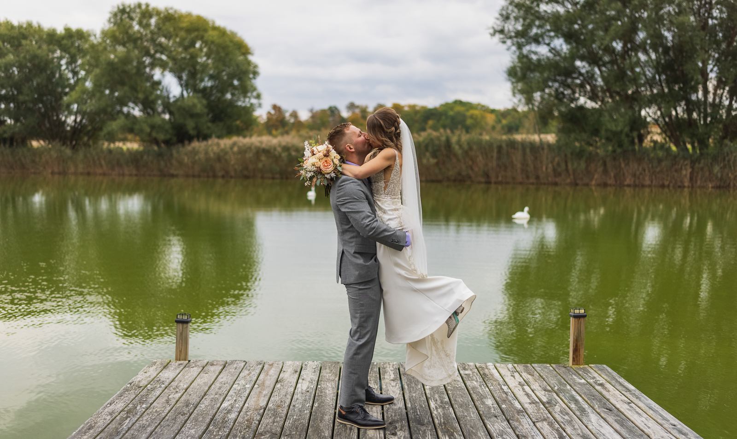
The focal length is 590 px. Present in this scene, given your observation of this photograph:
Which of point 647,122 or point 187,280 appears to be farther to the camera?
point 647,122

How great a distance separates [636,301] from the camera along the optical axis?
682 cm

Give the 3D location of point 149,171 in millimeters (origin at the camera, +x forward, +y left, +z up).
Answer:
(30062, 11143, 2466)

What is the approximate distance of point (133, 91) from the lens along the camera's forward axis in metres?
31.7

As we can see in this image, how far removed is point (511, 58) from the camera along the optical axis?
25.4 meters

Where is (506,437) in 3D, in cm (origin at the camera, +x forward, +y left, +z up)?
(305, -71, -113)

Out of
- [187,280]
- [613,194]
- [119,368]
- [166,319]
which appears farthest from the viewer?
[613,194]

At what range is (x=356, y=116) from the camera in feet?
187

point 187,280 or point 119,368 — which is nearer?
point 119,368

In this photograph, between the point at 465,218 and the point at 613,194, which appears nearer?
the point at 465,218

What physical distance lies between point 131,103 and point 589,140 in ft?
78.3

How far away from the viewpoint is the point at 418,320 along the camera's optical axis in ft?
11.0

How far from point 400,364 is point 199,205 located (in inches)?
515

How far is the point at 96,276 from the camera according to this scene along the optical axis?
770cm

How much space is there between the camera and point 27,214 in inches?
531

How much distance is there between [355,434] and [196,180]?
80.4 feet

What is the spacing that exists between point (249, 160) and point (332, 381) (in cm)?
2525

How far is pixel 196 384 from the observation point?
3715mm

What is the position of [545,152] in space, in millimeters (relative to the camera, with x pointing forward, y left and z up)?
(24500, -7359, 2794)

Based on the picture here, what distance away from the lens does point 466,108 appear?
49.9 m

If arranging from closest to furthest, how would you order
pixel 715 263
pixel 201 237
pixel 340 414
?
pixel 340 414 → pixel 715 263 → pixel 201 237

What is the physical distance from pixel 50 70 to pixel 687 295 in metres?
38.0

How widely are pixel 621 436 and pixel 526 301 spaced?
3744 mm
